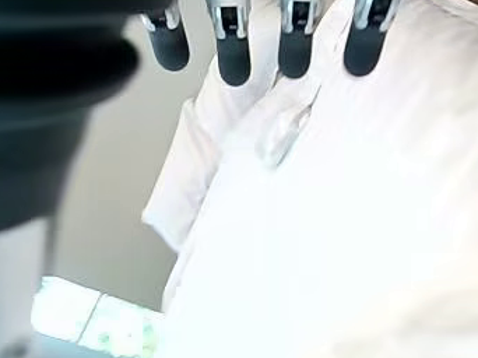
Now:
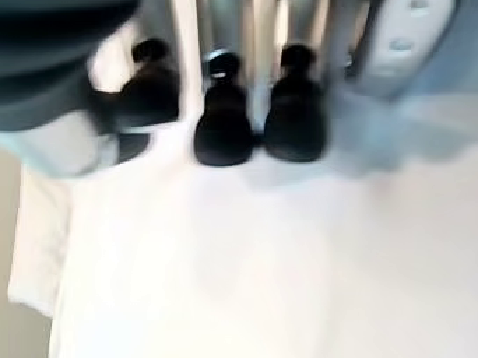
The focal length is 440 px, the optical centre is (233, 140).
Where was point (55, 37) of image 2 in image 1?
on the gripper
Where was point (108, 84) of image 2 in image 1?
out of view
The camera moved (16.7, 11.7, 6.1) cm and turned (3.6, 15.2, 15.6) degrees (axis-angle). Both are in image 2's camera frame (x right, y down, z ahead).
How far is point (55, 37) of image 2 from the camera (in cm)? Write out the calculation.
Match in image 1: it moves with the camera, so can't triangulate
Depth by eye ~ 6.9 cm
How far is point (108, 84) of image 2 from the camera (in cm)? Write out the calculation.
Match in image 1: out of view, so can't triangulate
Depth by eye ~ 18.7 cm
